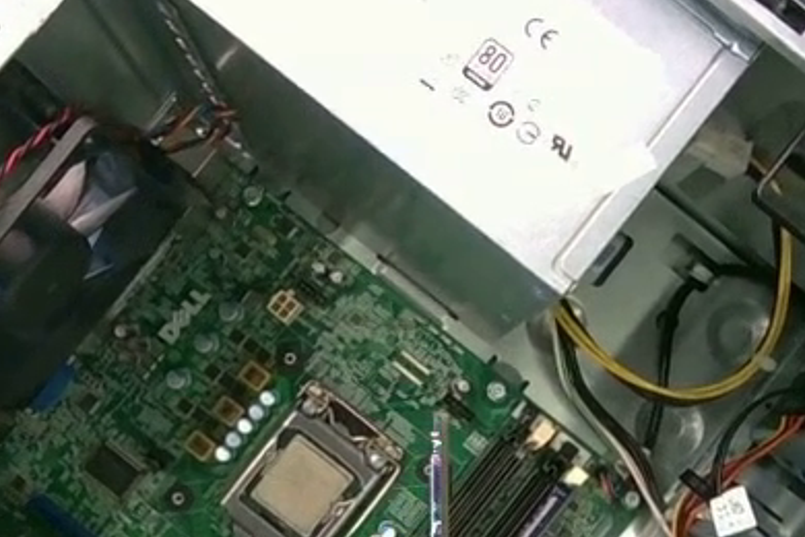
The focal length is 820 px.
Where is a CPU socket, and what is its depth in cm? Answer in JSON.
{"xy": [325, 467], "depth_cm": 33.8}
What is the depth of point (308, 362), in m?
0.343
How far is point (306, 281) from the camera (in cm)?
34.3
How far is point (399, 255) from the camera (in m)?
0.322
